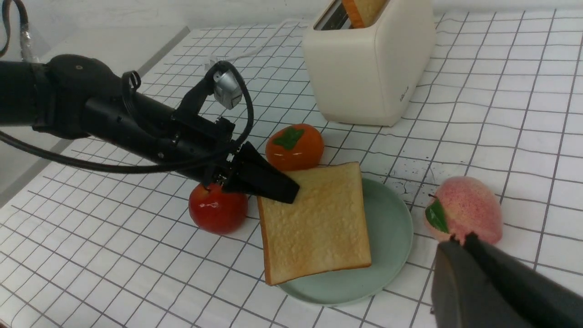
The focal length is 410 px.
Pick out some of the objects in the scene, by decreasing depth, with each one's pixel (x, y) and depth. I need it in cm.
orange persimmon: [300, 146], 58.8 cm
white toaster: [370, 75], 55.4 cm
green plate: [390, 226], 50.6 cm
pink peach: [469, 206], 41.6 cm

